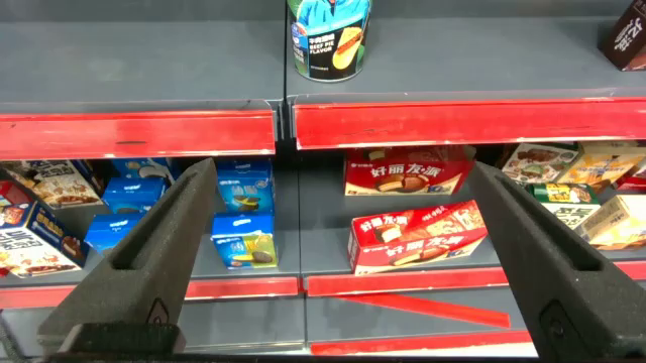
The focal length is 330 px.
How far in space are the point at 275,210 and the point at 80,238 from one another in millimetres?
337

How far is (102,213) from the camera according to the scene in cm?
61.4

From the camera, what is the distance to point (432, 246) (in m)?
0.534

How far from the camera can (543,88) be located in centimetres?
28.3

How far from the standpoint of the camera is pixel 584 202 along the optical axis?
1.634 feet

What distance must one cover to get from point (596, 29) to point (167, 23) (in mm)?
445

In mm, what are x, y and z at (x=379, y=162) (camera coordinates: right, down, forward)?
(102, -36, 599)

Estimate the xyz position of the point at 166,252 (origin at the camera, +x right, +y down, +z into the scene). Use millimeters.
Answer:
(-39, 17, 83)

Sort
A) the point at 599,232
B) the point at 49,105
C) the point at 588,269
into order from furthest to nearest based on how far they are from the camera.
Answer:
the point at 599,232 > the point at 49,105 > the point at 588,269

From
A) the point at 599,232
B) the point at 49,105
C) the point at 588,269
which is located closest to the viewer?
the point at 588,269

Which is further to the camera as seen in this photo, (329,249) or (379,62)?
(329,249)

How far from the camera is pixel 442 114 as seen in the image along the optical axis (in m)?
0.281

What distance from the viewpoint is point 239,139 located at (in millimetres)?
280

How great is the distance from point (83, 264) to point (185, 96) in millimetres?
452

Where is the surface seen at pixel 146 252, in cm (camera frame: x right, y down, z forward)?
(-4.4, 1.8, 8.4)

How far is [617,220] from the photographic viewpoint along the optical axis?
20.44 inches

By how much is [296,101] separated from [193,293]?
42.1 cm

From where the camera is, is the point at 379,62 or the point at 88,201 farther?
the point at 88,201

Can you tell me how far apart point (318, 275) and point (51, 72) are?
0.439 m

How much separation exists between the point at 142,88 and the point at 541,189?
1.800 feet

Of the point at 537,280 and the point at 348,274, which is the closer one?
the point at 537,280

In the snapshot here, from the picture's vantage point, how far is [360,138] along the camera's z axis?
28.6 centimetres

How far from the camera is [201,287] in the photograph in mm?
551
